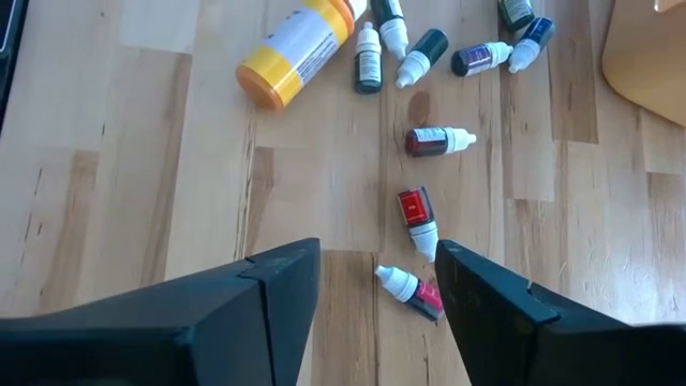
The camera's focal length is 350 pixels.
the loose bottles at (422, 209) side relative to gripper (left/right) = right
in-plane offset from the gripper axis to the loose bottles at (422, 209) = 3.6 cm to the right, 3.0 cm down
